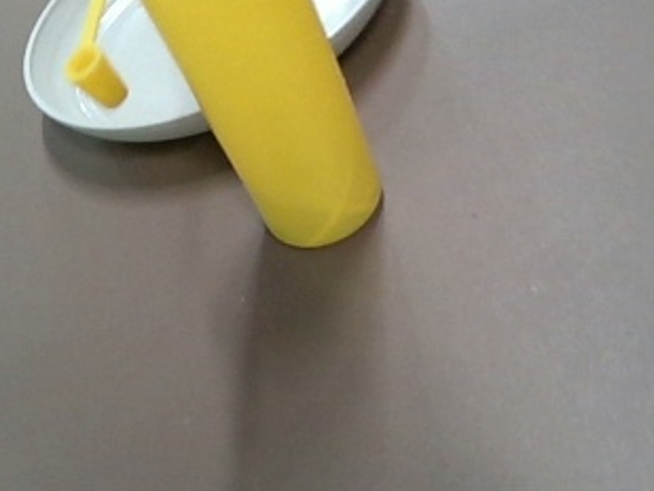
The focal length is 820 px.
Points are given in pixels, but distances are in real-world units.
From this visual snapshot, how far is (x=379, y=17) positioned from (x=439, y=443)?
212 mm

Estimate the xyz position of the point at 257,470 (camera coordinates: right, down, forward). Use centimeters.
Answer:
(-2.2, 7.1, 25.9)

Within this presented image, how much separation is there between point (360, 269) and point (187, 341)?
0.069m

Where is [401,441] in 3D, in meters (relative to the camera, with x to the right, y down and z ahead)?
(0.022, 0.059, 0.248)

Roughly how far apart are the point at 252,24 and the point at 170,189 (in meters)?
0.138

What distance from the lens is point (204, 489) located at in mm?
261

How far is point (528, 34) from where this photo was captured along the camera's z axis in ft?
1.106

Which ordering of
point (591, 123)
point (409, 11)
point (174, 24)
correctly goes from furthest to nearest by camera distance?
point (409, 11) > point (591, 123) > point (174, 24)

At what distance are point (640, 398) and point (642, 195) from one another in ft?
0.243

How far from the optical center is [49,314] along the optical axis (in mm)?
335

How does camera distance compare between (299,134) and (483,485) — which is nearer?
(483,485)

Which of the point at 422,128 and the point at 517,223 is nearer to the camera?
the point at 517,223

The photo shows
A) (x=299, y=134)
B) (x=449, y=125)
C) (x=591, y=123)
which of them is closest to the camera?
(x=299, y=134)

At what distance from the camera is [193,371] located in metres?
0.292

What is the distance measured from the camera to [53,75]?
416 mm

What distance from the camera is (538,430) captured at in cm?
23.6

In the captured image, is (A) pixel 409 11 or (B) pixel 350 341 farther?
(A) pixel 409 11

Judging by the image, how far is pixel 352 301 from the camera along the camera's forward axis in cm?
28.6

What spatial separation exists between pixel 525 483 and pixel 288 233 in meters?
0.124

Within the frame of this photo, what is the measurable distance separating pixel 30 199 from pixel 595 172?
25.5 cm

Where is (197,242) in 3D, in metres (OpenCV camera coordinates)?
(-0.052, -0.001, 0.331)

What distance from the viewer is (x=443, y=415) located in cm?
24.8

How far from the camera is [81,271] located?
34.4 cm
